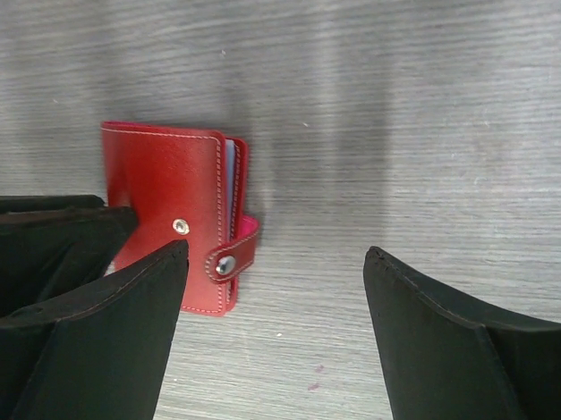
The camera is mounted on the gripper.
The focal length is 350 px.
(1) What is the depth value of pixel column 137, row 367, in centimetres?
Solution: 10.1cm.
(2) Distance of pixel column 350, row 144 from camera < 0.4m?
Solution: Yes.
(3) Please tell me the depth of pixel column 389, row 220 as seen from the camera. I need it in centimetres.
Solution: 17.6cm.
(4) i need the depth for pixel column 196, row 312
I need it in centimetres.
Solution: 19.9cm.
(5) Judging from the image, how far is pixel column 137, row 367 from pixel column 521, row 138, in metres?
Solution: 0.173m.
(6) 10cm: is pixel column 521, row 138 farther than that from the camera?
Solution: Yes.
